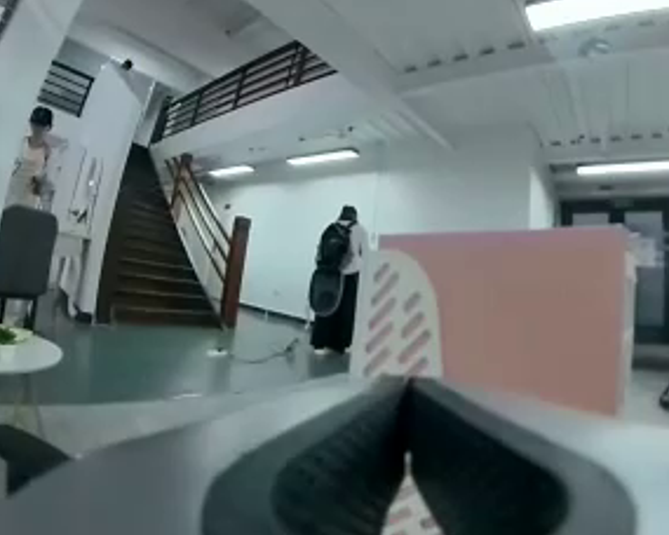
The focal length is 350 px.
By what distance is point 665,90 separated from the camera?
80.28 inches

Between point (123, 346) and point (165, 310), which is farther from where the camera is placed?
point (165, 310)

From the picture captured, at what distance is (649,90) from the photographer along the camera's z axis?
211.1 cm

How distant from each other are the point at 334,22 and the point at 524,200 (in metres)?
2.448

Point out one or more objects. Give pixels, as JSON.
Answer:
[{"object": "folder", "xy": [529, 313]}]

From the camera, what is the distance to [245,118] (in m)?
4.259

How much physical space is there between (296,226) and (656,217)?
17.060 ft

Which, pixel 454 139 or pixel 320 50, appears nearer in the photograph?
pixel 320 50

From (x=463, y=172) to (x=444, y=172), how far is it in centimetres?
23.0

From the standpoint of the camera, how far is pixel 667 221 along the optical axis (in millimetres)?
3635

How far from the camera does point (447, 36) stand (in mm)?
2190

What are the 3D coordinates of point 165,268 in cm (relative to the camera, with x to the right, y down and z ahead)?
(-197.2, 5.3, 410.2)

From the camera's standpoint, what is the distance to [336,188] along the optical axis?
15.352ft

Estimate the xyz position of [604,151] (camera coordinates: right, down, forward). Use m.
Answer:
(3.149, -1.285, 3.254)

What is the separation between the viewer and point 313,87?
356.7 cm

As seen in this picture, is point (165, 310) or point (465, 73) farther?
point (165, 310)

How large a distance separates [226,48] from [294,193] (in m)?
2.506

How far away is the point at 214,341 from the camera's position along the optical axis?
11.079 ft
